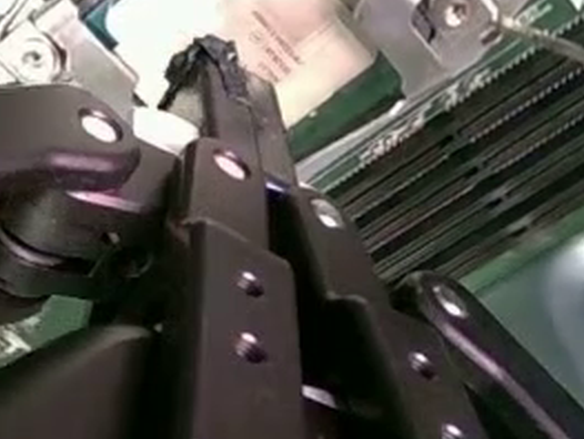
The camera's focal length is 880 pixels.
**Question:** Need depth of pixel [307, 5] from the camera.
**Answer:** 17.1cm

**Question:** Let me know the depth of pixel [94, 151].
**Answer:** 10.8cm

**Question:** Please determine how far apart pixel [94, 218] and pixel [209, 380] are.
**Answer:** 3.9cm

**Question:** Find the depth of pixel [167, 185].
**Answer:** 12.3cm

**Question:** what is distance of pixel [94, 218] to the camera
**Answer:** 11.1cm

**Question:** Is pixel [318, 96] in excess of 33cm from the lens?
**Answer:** no

